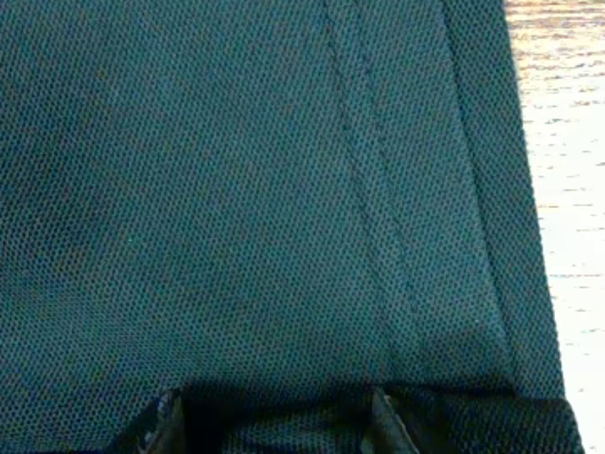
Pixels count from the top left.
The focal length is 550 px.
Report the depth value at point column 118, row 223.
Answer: About 9.3 cm
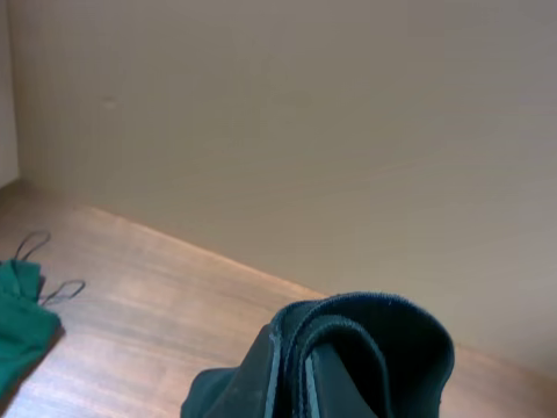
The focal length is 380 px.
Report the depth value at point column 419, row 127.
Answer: About 57.8 cm
